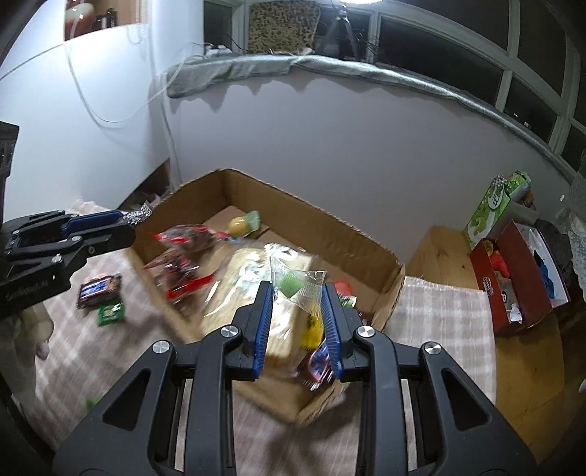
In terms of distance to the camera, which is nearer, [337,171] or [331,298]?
[331,298]

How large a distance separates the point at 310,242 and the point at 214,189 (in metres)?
0.150

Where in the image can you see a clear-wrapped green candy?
(291, 284)

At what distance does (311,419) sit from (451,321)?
20.4cm

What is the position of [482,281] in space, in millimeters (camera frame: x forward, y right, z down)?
(486, 559, 147)

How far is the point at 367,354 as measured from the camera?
6.8cm

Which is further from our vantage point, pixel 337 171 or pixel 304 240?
pixel 337 171

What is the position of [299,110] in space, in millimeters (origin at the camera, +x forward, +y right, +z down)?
(527, 14, -315)

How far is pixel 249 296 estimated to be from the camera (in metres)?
0.188

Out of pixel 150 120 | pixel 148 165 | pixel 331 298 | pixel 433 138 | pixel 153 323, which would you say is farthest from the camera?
pixel 148 165

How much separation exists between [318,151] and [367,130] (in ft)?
0.489

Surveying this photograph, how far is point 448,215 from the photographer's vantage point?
2.080 feet

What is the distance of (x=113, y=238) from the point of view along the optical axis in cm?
11.9

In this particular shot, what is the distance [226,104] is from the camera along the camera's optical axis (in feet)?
1.797

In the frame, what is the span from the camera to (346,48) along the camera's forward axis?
2.560 ft

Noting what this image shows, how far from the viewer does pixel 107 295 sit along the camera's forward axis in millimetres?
194

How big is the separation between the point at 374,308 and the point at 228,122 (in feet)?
2.001

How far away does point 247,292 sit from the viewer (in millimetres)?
191
